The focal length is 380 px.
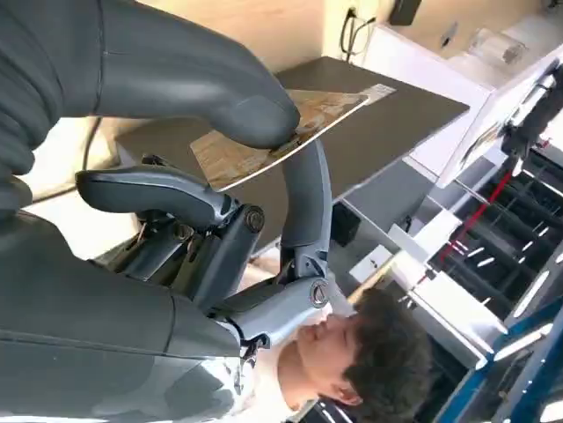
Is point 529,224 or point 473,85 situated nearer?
point 473,85

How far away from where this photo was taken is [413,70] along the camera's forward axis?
65.4 centimetres

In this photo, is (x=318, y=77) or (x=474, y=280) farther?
(x=474, y=280)

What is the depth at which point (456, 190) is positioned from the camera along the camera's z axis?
19.499 ft

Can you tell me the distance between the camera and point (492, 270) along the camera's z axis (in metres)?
5.59

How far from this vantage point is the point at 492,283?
18.188ft

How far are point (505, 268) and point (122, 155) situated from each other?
6.29m

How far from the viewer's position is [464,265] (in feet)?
18.71

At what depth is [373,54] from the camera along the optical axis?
0.69m

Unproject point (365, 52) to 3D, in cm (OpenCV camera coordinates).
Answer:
(15.3, -28.9, 68.7)

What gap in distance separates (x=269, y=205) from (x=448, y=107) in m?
0.28

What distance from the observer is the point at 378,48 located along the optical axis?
680 millimetres

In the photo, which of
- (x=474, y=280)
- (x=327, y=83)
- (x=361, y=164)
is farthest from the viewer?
(x=474, y=280)

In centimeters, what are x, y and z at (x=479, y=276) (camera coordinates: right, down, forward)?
(299.3, 97.7, 561.2)

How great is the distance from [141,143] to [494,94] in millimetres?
521

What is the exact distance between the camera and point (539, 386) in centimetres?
365.1

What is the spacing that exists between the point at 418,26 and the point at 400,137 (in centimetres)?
49.1

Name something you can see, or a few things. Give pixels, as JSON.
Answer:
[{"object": "tan patterned card", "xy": [238, 162]}]
